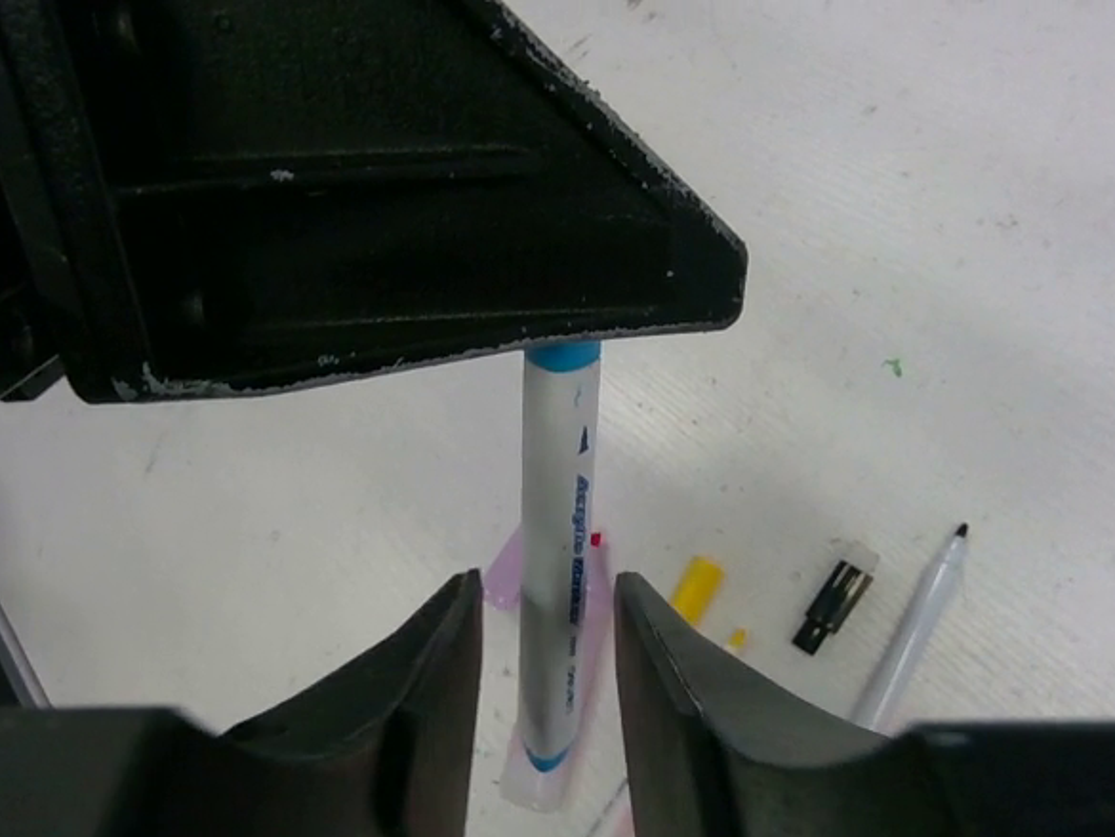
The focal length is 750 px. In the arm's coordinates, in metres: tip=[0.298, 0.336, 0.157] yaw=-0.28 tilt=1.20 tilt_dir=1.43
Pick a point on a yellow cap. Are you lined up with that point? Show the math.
Yellow cap: pixel (700, 582)
Spot straight below the gripper: (683, 625)
Error right in the image ~ 0.008 m
Error up in the image ~ 0.015 m
Image right, in the arm's axes = (cos(yaw), sin(yaw)) = (cos(-0.28), sin(-0.28)) = (0.961, -0.276)
Image up, in the arm's axes = (-sin(yaw), cos(yaw)) = (0.276, 0.961)
Move = error right * image right + error up * image up = 0.008 * (0.961, -0.276) + 0.015 * (0.276, 0.961) = (0.012, 0.012) m
Goal = tip + move = (0.298, 0.336) + (0.012, 0.012) = (0.310, 0.348) m
Distance to move = sqrt(0.012**2 + 0.012**2) = 0.017 m
Lined up (within 0.02 m)? 0.017 < 0.02, so yes
